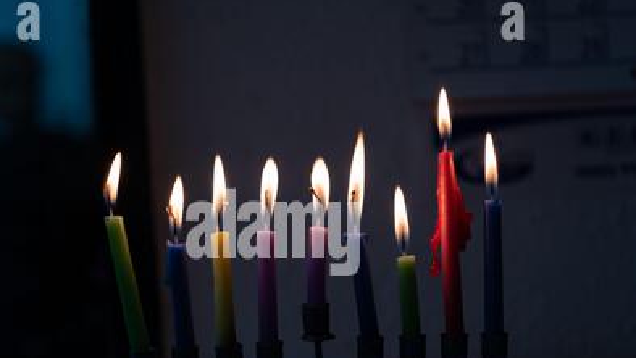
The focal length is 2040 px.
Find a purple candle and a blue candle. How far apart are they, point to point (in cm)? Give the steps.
Purple candle: at (493, 245), depth ≈ 88.6 cm
Blue candle: at (359, 242), depth ≈ 89.4 cm
Offset in the image plane ≈ 5.8 cm
Depth offset = 89.4 - 88.6 = 0.8 cm
Total distance = √(offset in the image plane² + depth offset²) = √(5.8² + 0.8²) = 5.9 cm
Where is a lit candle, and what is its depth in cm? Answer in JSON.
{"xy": [449, 228], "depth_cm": 89.2}
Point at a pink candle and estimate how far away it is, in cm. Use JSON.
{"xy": [318, 234], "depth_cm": 88.4}
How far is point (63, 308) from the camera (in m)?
1.139
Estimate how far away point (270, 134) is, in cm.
113.7
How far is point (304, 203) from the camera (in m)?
1.127
